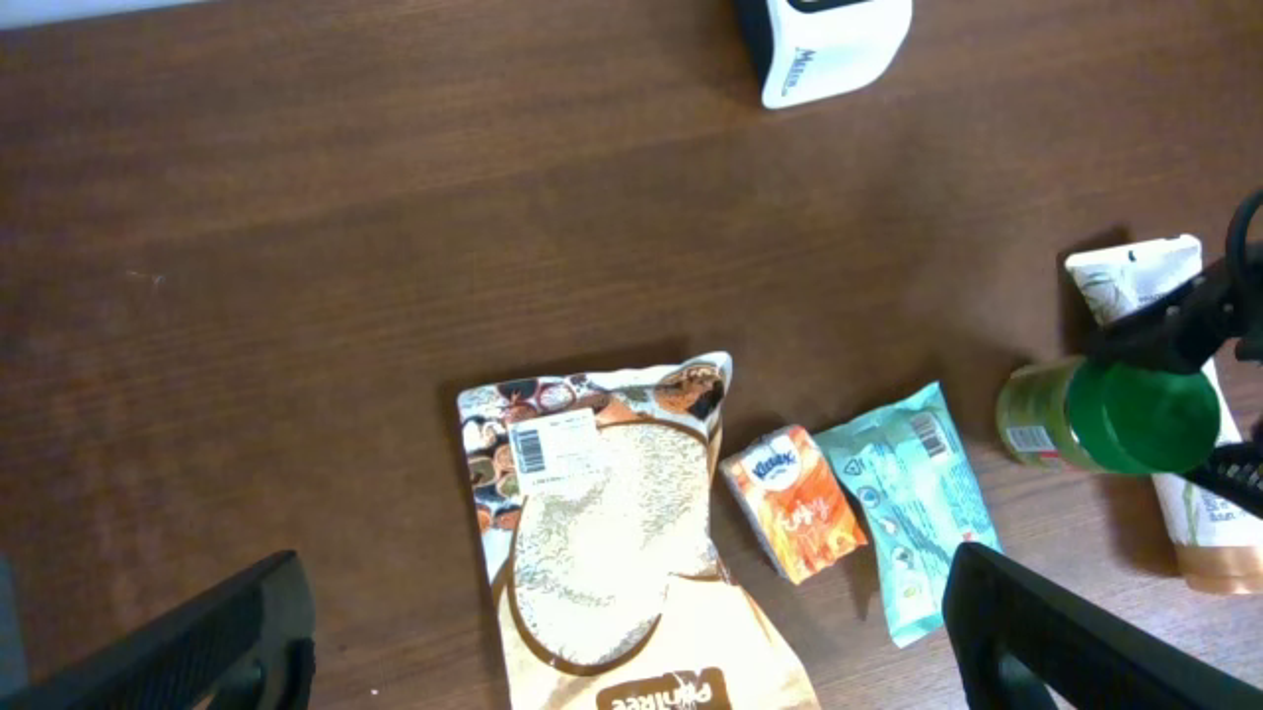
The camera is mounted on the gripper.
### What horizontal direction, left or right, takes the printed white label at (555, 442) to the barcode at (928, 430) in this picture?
right

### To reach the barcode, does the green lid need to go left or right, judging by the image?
left

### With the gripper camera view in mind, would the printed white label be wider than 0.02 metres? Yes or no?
yes

